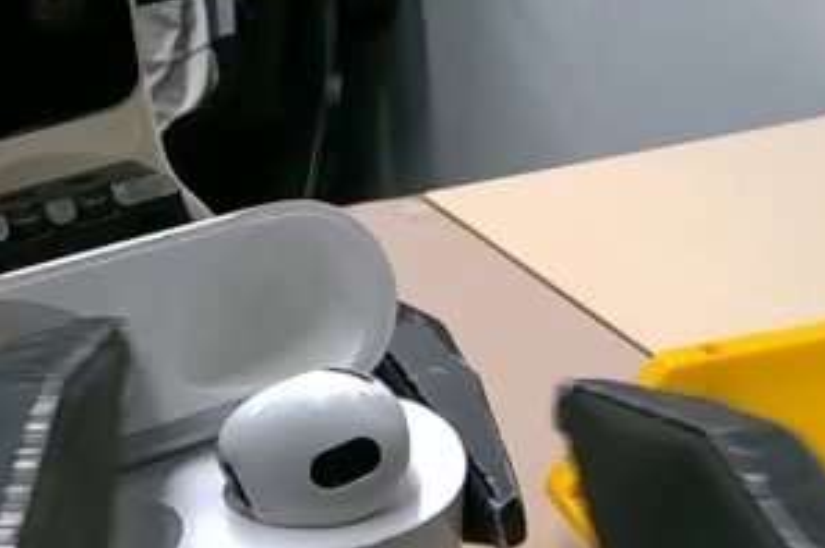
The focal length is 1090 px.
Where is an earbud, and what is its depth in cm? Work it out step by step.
Pixel: (314, 455)
Edges: (220, 448), (408, 448)
Apparent size = 408 - 220 = 188 px
Actual size: about 1.9 cm
Distance = focal length * actual size / apparent size = 1090 * 1.9 / 188 = 11.0 cm
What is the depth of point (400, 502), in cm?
11.0
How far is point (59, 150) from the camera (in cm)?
17.6
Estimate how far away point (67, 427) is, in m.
0.076
